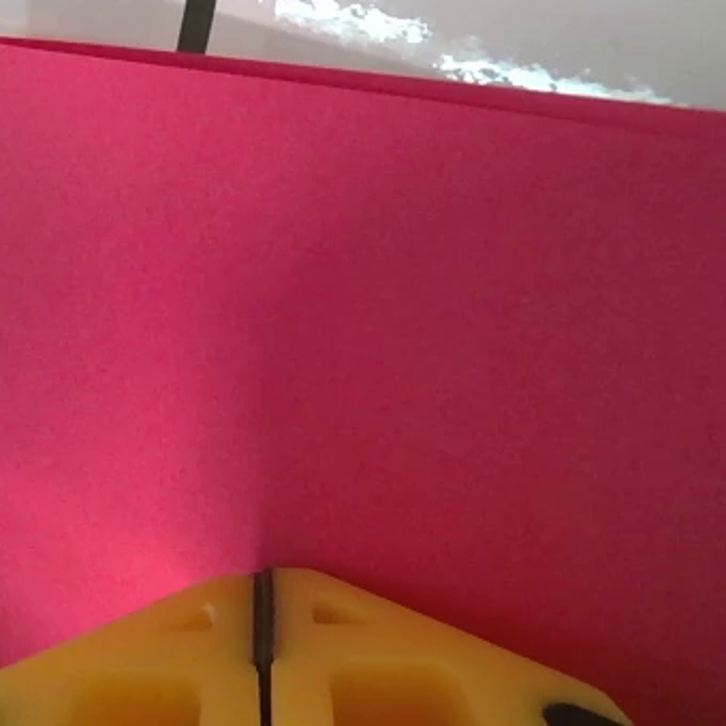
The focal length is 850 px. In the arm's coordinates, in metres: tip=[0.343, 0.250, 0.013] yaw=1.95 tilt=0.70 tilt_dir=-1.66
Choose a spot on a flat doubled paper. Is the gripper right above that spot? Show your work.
Flat doubled paper: pixel (419, 366)
Spot straight below the gripper: (280, 608)
Error right in the image ≈ 0.019 m
Error up in the image ≈ 0.032 m
Image right, in the arm's axes = (cos(yaw), sin(yaw)) = (cos(1.95), sin(1.95)) = (-0.370, 0.929)
Image up, in the arm's axes = (-sin(yaw), cos(yaw)) = (-0.929, -0.370)
Move = error right × image right + error up × image up = 0.019 × (-0.370, 0.929) + 0.032 × (-0.929, -0.370) = (-0.037, 0.006) m
New position = tip + move = (0.343, 0.250) + (-0.037, 0.006) = (0.306, 0.256) m
Distance to move = √((-0.037)² + 0.006²) = 0.037 m
Lined up (within 0.02 m)? 0.037 ≥ 0.02, so no
